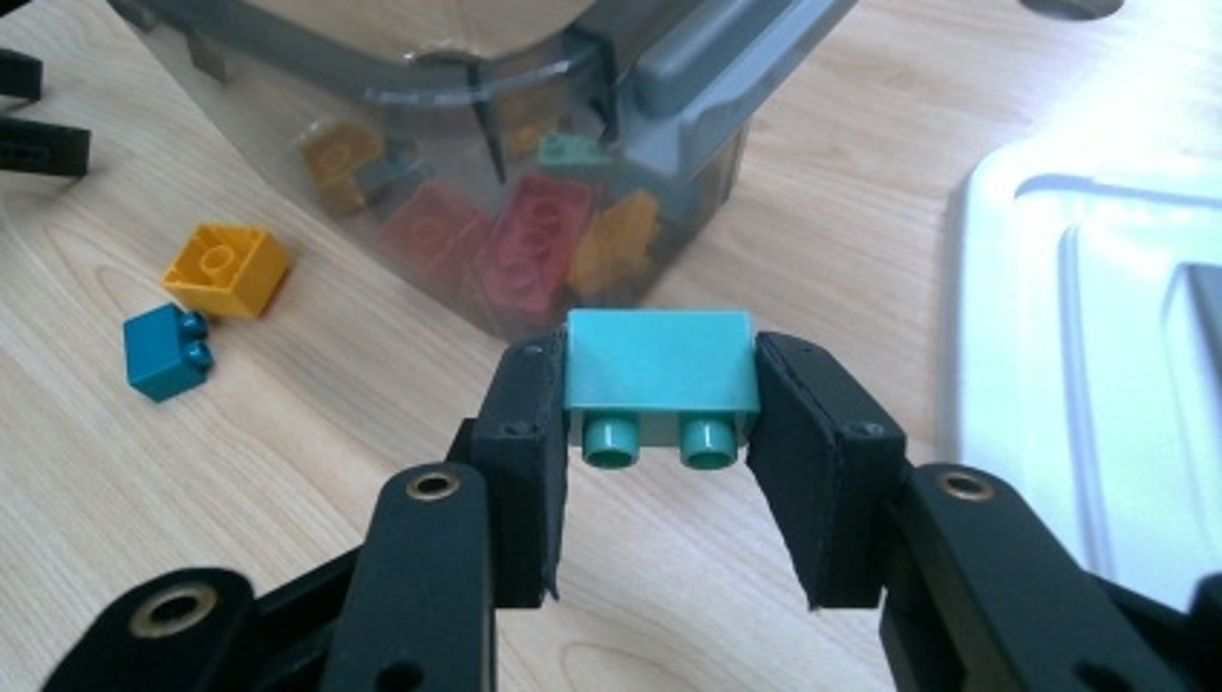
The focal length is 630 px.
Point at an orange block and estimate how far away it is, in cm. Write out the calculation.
Location: (226, 269)
Opposite edges: (184, 245), (269, 293)
Size in pixels = sqrt((269 - 184)**2 + (293 - 245)**2) = 98 px
Physical size ~ 3.8 cm
Distance = focal length * physical size / size in pixels = 630 * 3.8 / 98 = 24.4 cm
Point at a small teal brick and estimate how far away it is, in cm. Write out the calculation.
Location: (162, 333)
Opposite edges: (160, 311), (173, 393)
Size in pixels = sqrt((173 - 160)**2 + (393 - 311)**2) = 83 px
Physical size ~ 3.2 cm
Distance = focal length * physical size / size in pixels = 630 * 3.2 / 83 = 24.3 cm
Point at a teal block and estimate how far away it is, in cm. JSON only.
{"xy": [658, 364], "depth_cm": 9.6}
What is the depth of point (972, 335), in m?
0.21
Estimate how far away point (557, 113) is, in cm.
11.5
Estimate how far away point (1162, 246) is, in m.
0.22
